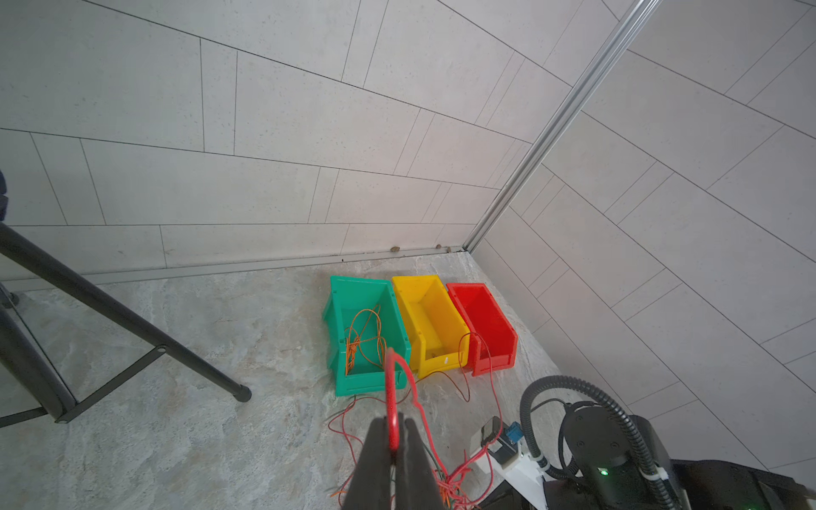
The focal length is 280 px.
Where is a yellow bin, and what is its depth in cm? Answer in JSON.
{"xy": [434, 323], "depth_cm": 61.6}
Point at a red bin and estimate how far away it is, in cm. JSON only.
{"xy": [471, 298], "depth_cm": 66.5}
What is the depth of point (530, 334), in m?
0.75
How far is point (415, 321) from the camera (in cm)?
51.5
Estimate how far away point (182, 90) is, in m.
0.34
